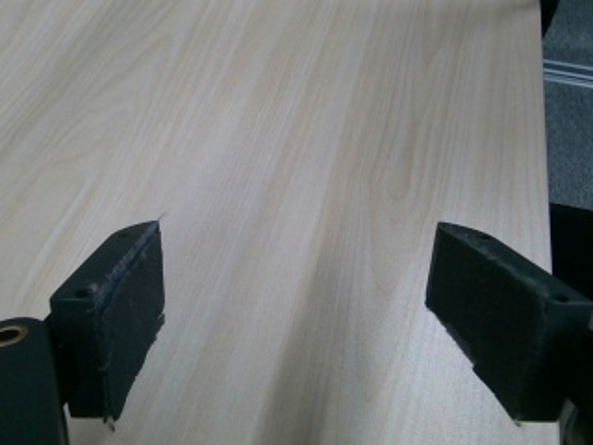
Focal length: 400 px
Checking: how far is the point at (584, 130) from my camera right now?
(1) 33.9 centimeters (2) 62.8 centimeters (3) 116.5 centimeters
(3)
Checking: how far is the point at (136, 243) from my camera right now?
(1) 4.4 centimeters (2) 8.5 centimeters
(2)
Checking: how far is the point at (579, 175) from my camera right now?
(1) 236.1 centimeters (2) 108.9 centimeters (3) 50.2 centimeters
(2)
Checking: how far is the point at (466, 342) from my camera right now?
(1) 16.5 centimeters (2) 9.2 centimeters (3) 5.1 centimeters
(2)
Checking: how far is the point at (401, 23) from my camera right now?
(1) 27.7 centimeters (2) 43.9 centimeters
(1)
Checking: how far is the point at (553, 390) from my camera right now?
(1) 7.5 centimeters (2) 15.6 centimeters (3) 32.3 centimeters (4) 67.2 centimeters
(1)
